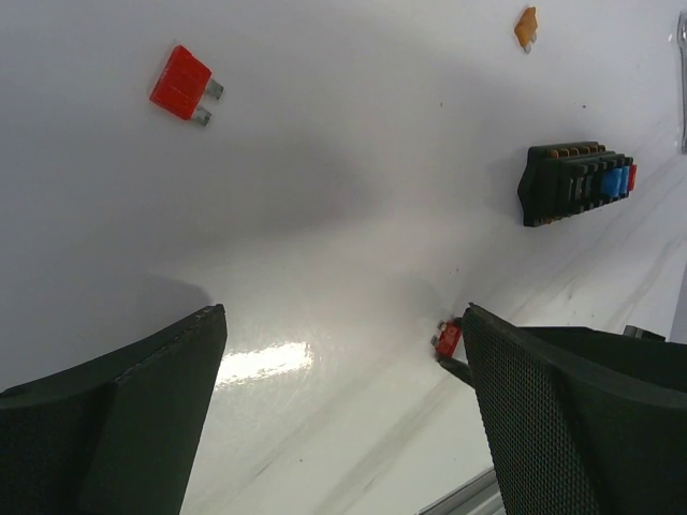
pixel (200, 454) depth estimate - 159mm
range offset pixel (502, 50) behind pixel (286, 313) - 60mm
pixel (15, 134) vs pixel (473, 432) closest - pixel (15, 134)
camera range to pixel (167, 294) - 142mm
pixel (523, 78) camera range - 252mm
